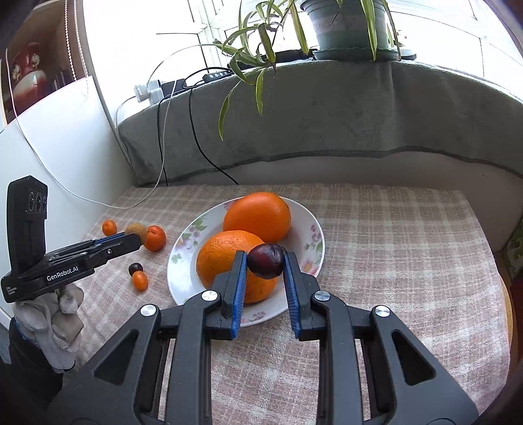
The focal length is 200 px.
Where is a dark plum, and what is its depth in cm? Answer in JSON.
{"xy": [265, 260], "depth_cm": 10.9}
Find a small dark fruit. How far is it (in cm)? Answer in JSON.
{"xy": [135, 268], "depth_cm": 24.1}
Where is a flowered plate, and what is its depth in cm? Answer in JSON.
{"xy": [312, 229], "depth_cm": 21.3}
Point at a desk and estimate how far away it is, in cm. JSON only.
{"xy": [408, 229], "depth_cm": 20.6}
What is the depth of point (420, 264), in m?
0.166
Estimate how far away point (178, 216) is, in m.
0.345
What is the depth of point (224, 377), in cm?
12.8
